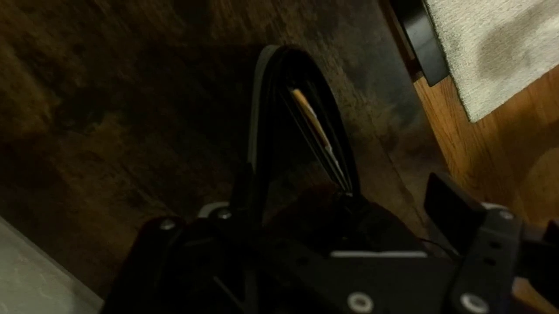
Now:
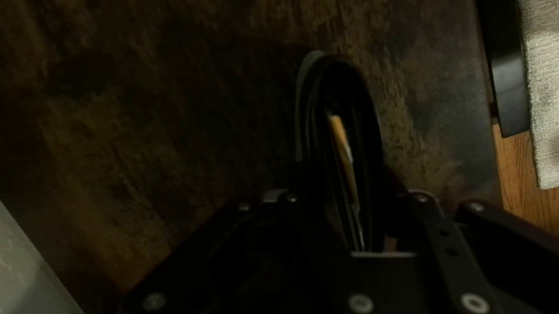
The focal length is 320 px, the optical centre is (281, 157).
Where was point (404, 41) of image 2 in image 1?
[330, 24]
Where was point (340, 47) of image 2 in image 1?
[286, 40]
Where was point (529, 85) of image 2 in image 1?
[439, 37]
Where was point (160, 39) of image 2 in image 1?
[143, 66]
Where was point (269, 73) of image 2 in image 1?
[236, 72]
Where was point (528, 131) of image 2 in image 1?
[449, 75]
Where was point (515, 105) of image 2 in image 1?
[432, 56]
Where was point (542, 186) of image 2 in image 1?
[472, 120]
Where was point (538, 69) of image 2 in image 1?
[442, 21]
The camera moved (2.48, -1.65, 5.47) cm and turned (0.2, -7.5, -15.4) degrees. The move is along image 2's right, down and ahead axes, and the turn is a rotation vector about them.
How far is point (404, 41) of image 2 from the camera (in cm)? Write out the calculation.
Same point in image 1: (330, 24)
Lens distortion: small
With the camera's turn undone = (330, 24) rotated by (-0.2, 7.5, 15.4) degrees = (409, 45)
Disparity in x = 409 - 404 = 5 px, too small to triangulate
Depth ≈ 21.2 cm
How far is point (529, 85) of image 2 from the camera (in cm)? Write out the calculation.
Same point in image 1: (439, 37)
Lens distortion: small
With the camera's turn undone = (439, 37) rotated by (-0.2, 7.5, 15.4) degrees = (524, 84)
Disparity in x = 524 - 529 = -5 px, too small to triangulate
Depth ≈ 99.0 cm
